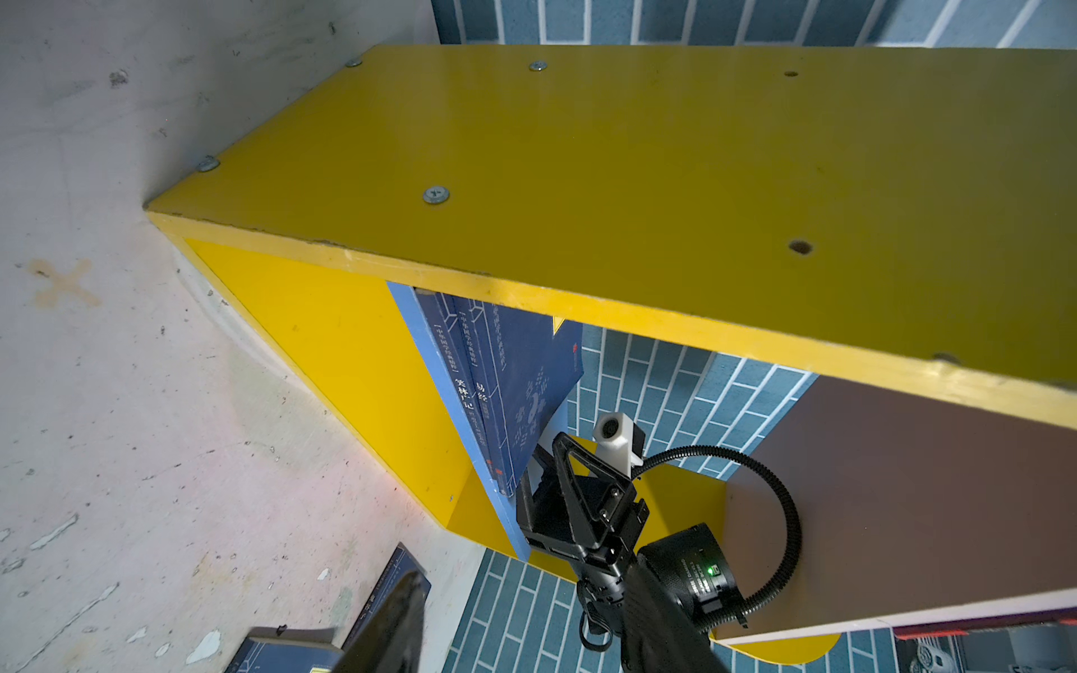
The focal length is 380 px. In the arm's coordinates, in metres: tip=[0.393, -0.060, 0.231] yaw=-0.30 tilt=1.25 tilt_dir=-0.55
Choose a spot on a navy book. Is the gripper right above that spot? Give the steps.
Navy book: pixel (439, 307)
Going straight down, the gripper lands at: (9, 380)
Error right in the image ≈ 0.072 m
Error up in the image ≈ 0.018 m
Image right, in the arm's axes = (cos(yaw), sin(yaw)) = (cos(-0.30), sin(-0.30)) = (0.955, -0.296)
Image up, in the arm's axes = (-sin(yaw), cos(yaw)) = (0.296, 0.955)
Move = error right × image right + error up × image up = 0.072 × (0.955, -0.296) + 0.018 × (0.296, 0.955) = (0.074, -0.004) m
New position = tip + move = (0.393, -0.060) + (0.074, -0.004) = (0.467, -0.064) m
Distance to move = √(0.074² + (-0.004)²) = 0.074 m
Lined up (within 0.02 m)? 0.074 ≥ 0.02, so no
